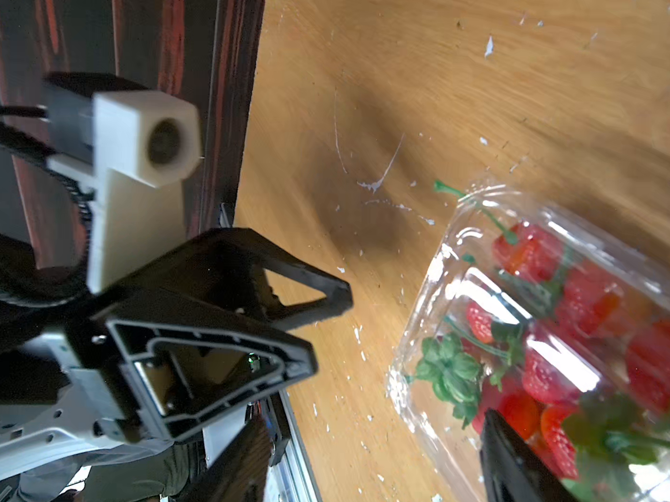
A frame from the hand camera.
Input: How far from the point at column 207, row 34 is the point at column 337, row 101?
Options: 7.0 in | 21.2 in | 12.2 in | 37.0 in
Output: 12.2 in
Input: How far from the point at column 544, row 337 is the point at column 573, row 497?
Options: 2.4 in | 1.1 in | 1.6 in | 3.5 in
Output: 2.4 in
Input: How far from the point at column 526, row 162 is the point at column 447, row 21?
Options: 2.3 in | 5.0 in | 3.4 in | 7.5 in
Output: 3.4 in
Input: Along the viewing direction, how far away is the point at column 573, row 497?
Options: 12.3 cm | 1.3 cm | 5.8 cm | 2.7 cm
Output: 5.8 cm
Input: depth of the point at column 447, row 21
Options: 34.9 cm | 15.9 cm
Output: 15.9 cm
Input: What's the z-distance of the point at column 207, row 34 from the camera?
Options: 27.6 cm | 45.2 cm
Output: 45.2 cm
